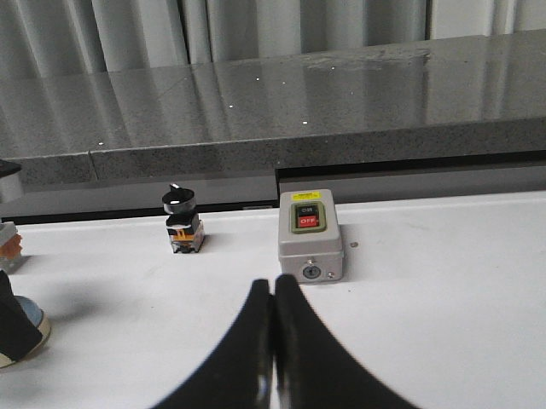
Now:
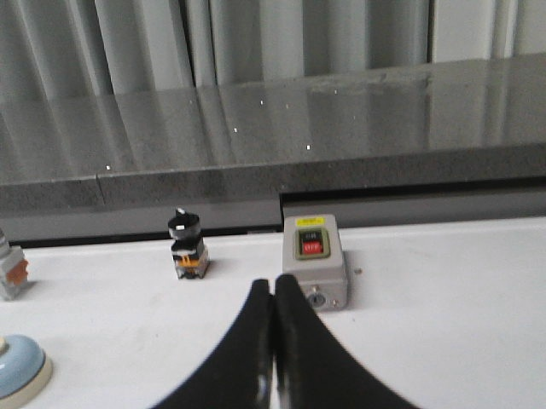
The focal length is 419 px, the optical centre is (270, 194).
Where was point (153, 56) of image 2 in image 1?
[147, 33]
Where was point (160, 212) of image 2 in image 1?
[155, 187]
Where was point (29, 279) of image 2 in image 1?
[23, 253]
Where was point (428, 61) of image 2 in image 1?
[427, 38]
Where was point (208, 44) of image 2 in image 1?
[203, 21]
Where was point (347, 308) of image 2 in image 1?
[343, 279]
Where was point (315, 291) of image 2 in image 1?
[310, 264]
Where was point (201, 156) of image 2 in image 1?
[196, 132]
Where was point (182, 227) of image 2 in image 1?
[177, 202]
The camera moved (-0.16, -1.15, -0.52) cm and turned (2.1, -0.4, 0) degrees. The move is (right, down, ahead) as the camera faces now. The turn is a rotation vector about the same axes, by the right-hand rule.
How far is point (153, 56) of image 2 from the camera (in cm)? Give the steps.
In image 1: (147, 33)
Lens distortion: small
Without the rotation = (147, 33) rotated by (-2.1, 0.4, 0) degrees = (152, 51)
Disparity in y = 51 - 56 = -5 px, too small to triangulate
Depth: about 107.0 cm
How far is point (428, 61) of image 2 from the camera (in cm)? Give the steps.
In image 1: (427, 38)
Lens distortion: small
Without the rotation = (427, 38) rotated by (-2.1, 0.4, 0) degrees = (428, 55)
Disparity in y = 55 - 61 = -6 px, too small to triangulate
Depth: about 102.9 cm
